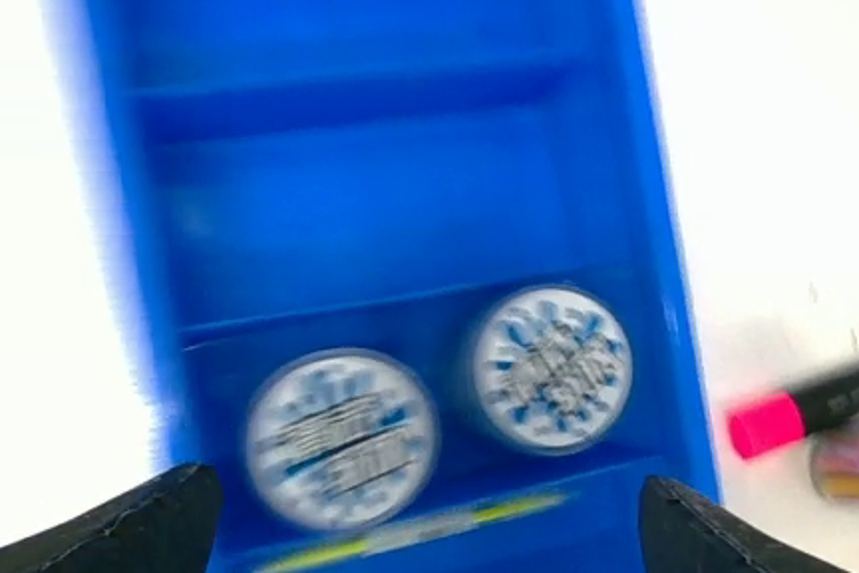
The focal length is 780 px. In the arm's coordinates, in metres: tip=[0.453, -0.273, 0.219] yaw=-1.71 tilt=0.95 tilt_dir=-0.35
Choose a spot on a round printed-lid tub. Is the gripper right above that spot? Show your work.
Round printed-lid tub: pixel (343, 424)
Going straight down, the gripper lands at: (334, 461)
Offset right in the image ≈ 0.002 m
Offset up in the image ≈ 0.012 m
Image right, in the arm's axes = (cos(yaw), sin(yaw)) = (cos(-1.71), sin(-1.71)) = (-0.139, -0.990)
Image up, in the arm's axes = (-sin(yaw), cos(yaw)) = (0.990, -0.139)
Move = offset right × image right + offset up × image up = 0.002 × (-0.139, -0.990) + 0.012 × (0.990, -0.139) = (0.012, -0.004) m
Goal = tip + move = (0.453, -0.273) + (0.012, -0.004) = (0.465, -0.277) m
Distance to move = √(0.012² + (-0.004)²) = 0.013 m
Lined up (within 0.02 m)? 0.013 < 0.02, so yes
